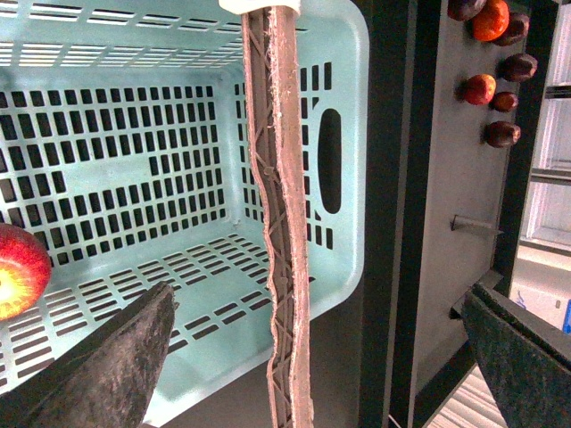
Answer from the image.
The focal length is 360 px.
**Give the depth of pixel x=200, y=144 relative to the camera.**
about 431 mm

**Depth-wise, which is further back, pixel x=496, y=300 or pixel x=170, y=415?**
pixel x=170, y=415

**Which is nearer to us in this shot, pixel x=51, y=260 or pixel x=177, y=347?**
pixel x=177, y=347

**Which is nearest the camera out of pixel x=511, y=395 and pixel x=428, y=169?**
pixel x=511, y=395

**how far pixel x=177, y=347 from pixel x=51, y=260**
about 164 mm

